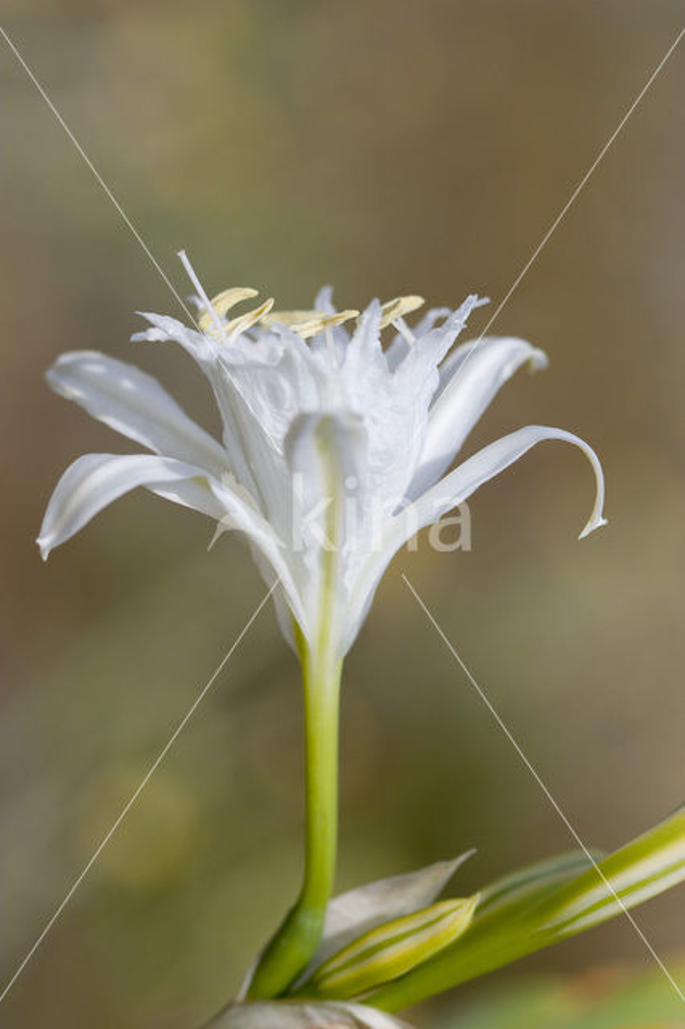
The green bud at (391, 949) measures 0.8 cm across.
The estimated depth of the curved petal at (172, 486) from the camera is 22.5 cm.
